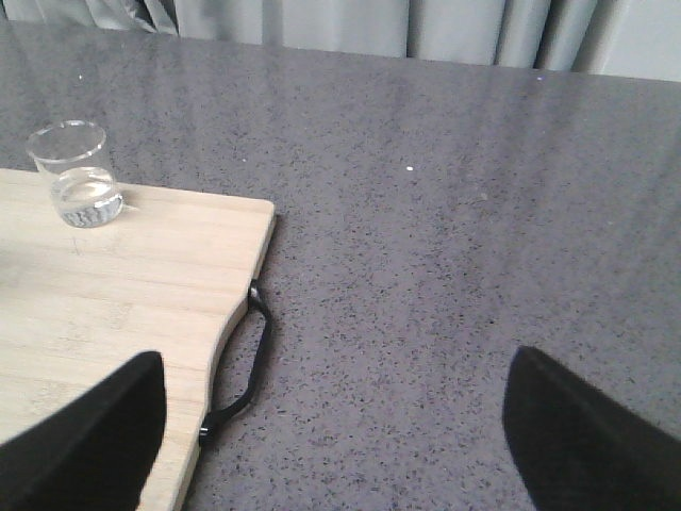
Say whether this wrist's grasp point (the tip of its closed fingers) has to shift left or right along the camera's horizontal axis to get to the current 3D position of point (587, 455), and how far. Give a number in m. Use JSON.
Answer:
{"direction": "right", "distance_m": 0.039}

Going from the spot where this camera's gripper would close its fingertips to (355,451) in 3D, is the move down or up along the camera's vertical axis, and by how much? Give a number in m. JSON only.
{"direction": "down", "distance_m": 0.082}

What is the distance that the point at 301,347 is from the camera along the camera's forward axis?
13.15 inches

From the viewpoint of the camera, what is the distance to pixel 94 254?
359 mm

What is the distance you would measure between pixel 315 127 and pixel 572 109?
0.292 meters

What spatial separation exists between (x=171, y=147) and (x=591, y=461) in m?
0.471

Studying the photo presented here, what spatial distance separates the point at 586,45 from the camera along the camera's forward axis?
65.8 cm

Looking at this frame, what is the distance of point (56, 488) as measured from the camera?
0.071 m

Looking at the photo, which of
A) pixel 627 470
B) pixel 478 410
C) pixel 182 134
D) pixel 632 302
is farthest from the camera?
pixel 182 134

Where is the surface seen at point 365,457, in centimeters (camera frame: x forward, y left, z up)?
(28.5, -1.1, -11.6)

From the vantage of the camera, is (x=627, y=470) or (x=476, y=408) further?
(x=476, y=408)

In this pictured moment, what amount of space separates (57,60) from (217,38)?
18.9 centimetres

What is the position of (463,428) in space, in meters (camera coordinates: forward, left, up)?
(0.300, -0.068, -0.105)

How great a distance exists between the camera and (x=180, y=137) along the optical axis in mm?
503

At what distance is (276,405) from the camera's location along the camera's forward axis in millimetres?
304

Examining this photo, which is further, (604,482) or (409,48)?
(409,48)

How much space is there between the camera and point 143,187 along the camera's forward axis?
16.38 inches

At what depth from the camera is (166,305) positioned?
330 millimetres

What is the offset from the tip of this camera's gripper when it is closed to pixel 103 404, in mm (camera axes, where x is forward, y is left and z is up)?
(-29, 41, 5)

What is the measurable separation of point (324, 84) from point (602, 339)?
40.1 cm

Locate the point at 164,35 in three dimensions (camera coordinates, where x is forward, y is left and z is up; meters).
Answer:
(0.672, 0.230, 0.267)

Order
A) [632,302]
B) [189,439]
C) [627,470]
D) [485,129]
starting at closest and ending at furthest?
1. [627,470]
2. [189,439]
3. [632,302]
4. [485,129]

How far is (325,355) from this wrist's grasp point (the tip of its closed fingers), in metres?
0.217

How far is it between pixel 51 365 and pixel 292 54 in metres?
0.481

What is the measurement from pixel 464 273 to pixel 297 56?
1.290 ft

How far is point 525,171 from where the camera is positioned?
492 millimetres
